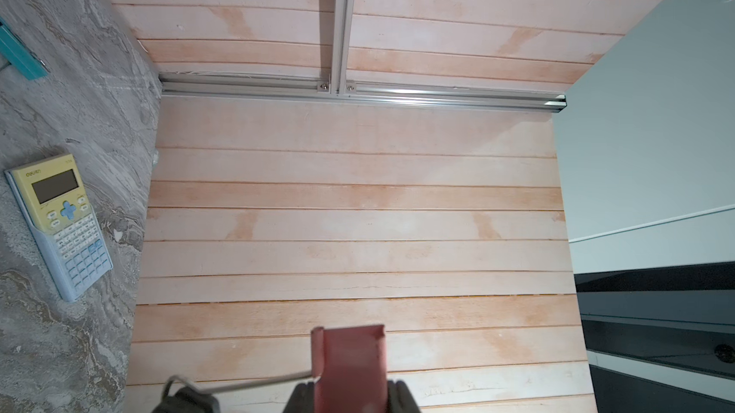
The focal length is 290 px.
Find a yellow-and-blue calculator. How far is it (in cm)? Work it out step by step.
Location: (46, 183)
Edges: (37, 161), (91, 284)
Span in pixels = √((91 − 37)² + (284 − 161)²) = 134 px
Real span ≈ 15.6 cm
Depth = focal length × real span / span in pixels = 290 × 15.6 / 134 = 33.8 cm
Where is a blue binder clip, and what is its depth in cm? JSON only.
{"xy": [32, 65], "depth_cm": 30.8}
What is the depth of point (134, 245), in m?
0.512
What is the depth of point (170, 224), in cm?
57.5
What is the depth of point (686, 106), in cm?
50.7
